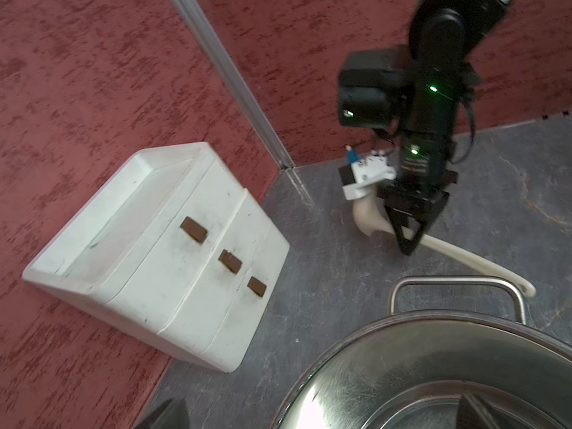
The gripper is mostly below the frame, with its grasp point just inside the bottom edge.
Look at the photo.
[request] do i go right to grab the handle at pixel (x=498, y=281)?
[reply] Yes
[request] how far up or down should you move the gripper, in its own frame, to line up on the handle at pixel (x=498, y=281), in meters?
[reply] 0.030 down
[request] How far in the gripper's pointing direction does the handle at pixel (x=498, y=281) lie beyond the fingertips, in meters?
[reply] 0.117
